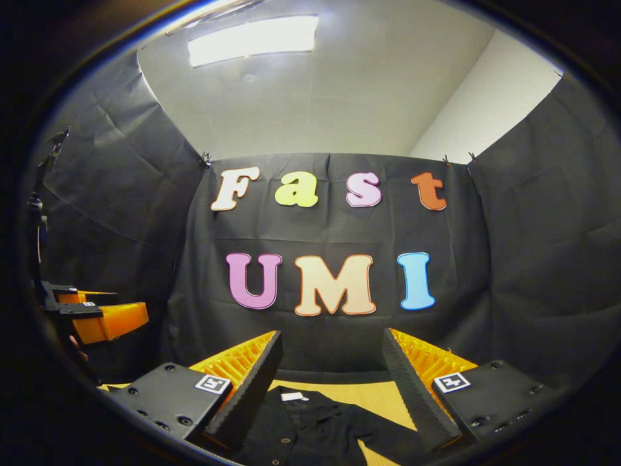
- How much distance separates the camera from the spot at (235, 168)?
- around 1272 mm
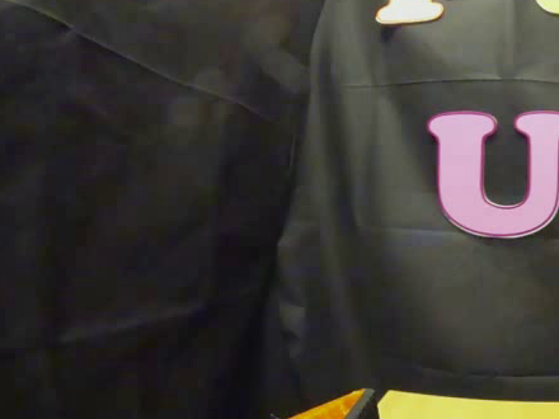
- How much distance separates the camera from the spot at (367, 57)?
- around 917 mm
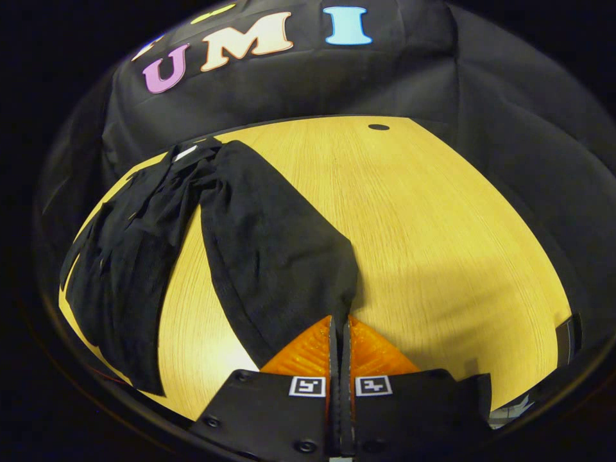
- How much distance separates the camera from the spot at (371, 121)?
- around 499 mm
